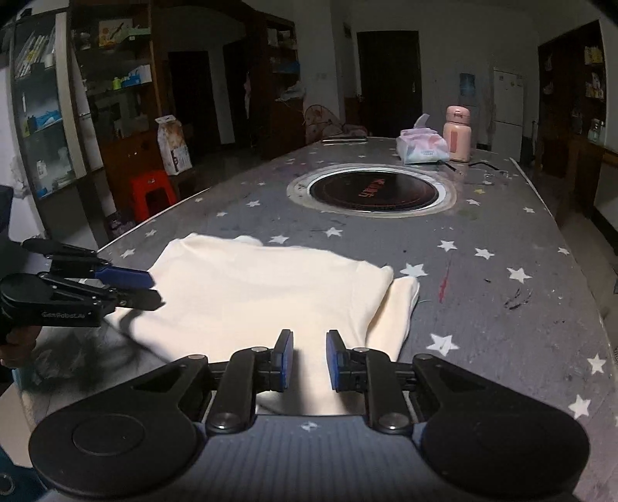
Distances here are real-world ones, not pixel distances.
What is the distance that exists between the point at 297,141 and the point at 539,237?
4.131m

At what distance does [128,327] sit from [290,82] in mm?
4372

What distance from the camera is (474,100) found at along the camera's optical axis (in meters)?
3.375

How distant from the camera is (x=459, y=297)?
0.235 m

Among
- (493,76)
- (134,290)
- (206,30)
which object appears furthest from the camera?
(206,30)

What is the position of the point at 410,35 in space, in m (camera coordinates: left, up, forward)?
(-1.633, 3.738, 3.269)

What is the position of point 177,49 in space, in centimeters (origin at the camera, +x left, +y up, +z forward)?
(215.3, 359.5, 333.2)

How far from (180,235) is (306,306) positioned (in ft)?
0.899

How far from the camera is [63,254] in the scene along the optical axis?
19.3 cm

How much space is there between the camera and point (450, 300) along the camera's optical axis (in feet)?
0.765

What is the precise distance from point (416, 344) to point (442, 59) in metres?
4.983

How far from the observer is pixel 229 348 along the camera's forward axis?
168 mm

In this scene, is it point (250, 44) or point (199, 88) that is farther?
point (199, 88)

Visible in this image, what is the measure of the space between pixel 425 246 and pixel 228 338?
241 mm

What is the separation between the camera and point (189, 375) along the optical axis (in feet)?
0.237

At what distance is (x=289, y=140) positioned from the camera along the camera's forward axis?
3.855 m

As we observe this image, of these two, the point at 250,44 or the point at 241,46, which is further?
the point at 241,46

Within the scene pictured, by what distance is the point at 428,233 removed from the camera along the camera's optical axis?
33.7 cm

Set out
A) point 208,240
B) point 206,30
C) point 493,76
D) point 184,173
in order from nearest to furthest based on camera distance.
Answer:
point 208,240, point 184,173, point 493,76, point 206,30

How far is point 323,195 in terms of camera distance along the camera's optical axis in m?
0.488

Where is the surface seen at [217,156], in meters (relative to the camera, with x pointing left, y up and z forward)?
(1.517, 1.849, 4.374)

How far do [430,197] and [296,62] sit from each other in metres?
4.253

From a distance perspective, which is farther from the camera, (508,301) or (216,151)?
(216,151)
